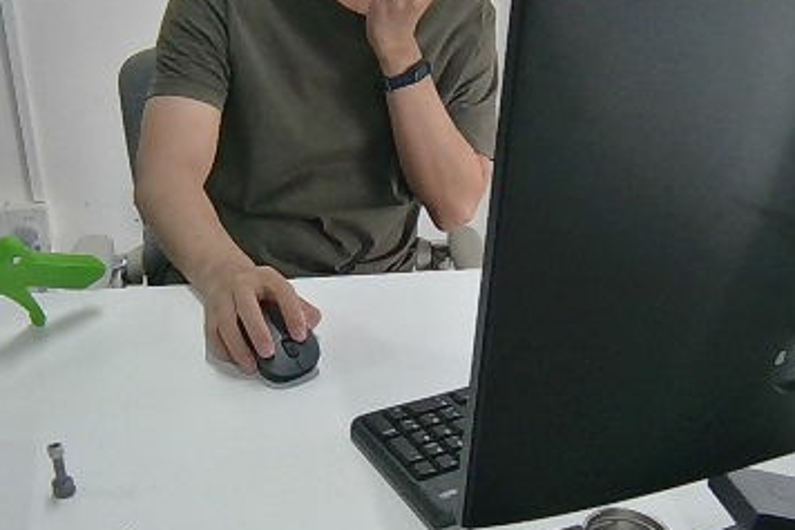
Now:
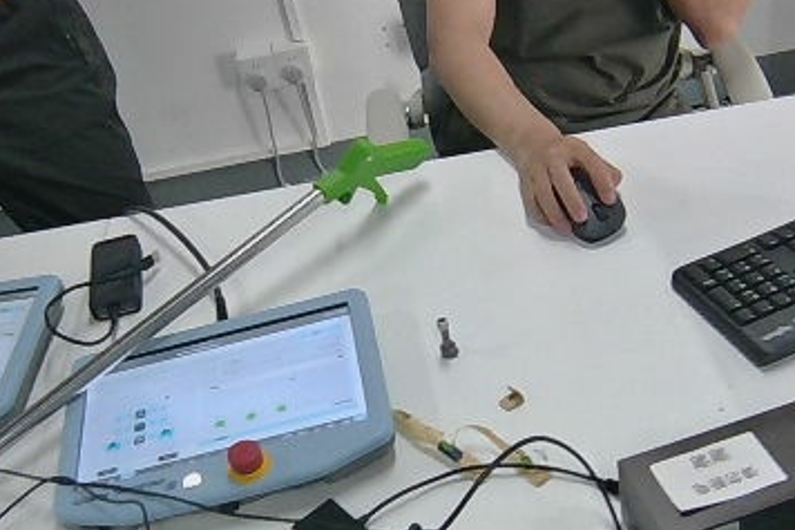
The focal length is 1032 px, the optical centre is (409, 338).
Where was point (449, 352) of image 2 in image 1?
[63, 489]
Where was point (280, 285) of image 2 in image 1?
out of view
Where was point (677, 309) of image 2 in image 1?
[351, 460]
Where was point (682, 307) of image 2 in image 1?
[357, 458]
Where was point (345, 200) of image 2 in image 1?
out of view
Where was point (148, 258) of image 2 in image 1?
out of view
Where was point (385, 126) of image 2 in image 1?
hidden
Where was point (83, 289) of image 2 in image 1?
out of view
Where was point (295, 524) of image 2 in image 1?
out of view
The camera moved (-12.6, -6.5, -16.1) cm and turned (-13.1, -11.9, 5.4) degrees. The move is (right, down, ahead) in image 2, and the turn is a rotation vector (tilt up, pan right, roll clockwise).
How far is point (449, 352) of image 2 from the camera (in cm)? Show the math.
In image 1: (63, 489)
Lens distortion: small
Without the rotation = (63, 489) rotated by (13.1, 11.9, -5.4) degrees = (295, 270)
Shift in x = 295 - 449 = -154 px
Pixels from centre = 295 - 409 = -114 px
Depth = (focal length · move right - pixels from centre · move ahead) / shift = (1032 · (-12.6) - (-114) · (-16.1)) / (-154) = (-13003.2 - 1835.4) / (-154) = -14838.6 / (-154) = 96.4 cm
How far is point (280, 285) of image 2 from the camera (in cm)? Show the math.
In image 1: out of view, so can't triangulate
Estimated depth ≈ 109.1 cm
